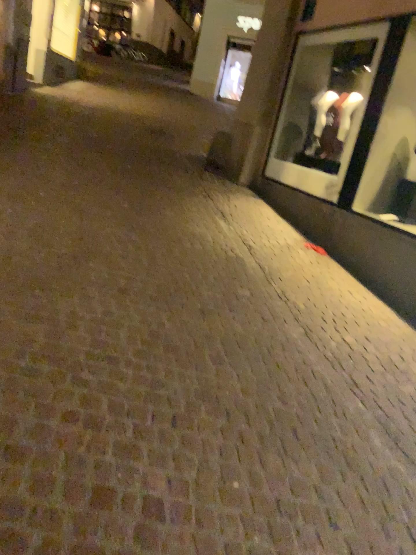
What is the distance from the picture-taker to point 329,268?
4.42m

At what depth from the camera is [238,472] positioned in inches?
71.0

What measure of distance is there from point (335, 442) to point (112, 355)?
3.74 feet

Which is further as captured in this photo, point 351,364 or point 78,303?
point 351,364

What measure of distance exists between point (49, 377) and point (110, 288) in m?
0.98

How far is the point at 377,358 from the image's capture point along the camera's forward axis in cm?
306

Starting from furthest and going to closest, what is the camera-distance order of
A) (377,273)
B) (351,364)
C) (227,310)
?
(377,273) → (227,310) → (351,364)

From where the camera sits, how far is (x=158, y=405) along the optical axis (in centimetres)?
201

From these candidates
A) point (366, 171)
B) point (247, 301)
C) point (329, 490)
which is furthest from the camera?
point (366, 171)

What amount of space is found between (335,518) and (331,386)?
93 centimetres

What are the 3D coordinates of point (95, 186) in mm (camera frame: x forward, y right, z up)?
(4660, -1133, 859)

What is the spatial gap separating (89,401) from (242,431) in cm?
68

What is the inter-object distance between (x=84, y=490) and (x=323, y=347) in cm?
190

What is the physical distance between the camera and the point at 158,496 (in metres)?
1.58

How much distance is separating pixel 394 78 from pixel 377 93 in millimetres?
240

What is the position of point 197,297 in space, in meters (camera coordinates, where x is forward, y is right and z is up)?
(3.15, -0.07, -0.17)

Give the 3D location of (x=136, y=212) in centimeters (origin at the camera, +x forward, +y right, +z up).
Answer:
(435, -67, 56)

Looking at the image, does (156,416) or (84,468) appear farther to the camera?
(156,416)

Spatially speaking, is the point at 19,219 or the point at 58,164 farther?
the point at 58,164

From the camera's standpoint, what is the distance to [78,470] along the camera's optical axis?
1568 mm

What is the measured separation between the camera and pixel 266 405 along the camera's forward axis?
226 centimetres

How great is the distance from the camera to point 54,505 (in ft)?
4.66

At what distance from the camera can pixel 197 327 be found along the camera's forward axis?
277 centimetres
